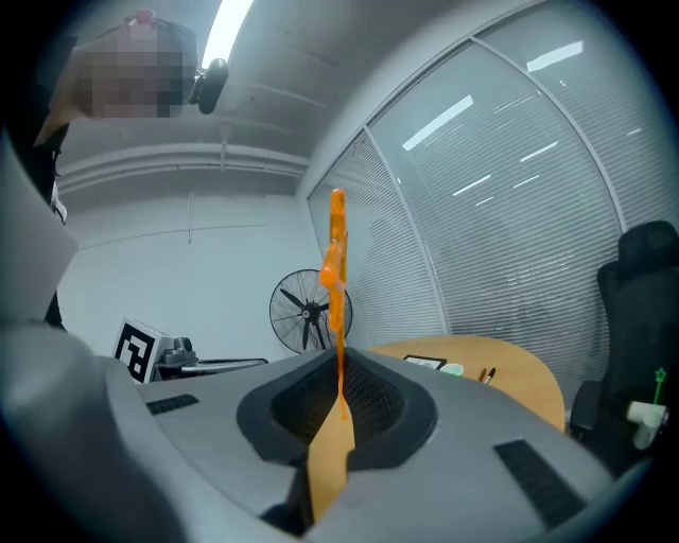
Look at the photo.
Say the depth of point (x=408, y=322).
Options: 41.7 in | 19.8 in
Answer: 41.7 in
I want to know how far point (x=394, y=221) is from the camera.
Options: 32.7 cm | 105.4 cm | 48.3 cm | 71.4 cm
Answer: 105.4 cm
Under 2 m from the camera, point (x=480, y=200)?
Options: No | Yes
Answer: Yes
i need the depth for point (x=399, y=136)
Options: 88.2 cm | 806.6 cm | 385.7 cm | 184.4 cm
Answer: 88.2 cm
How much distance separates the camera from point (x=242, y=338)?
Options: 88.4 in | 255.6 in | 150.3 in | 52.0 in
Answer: 52.0 in
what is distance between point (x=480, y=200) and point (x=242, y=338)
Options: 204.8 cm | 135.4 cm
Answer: 204.8 cm
